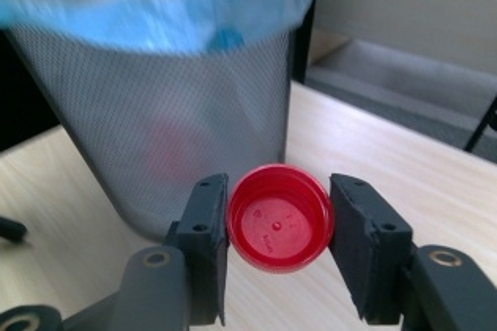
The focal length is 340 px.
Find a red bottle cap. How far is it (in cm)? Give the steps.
Position in the image: (280, 223)
Edge pixels: (280, 164), (280, 271)
Apparent span = 271 - 164 = 107 px
True span ~ 2.9 cm
Depth = focal length * true span / apparent span = 340 * 2.9 / 107 = 9.2 cm
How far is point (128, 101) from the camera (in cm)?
21.4
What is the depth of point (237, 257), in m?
0.315
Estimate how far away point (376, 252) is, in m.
0.073
